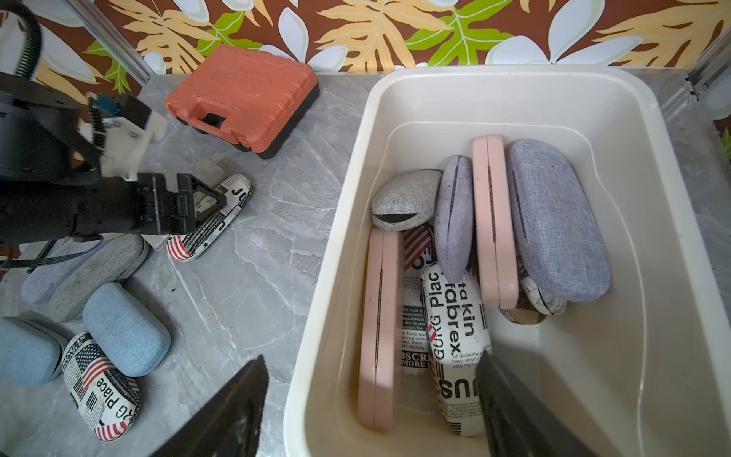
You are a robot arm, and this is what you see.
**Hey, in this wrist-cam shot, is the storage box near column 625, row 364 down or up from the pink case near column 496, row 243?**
down

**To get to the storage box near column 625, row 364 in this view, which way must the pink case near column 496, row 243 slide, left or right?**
right

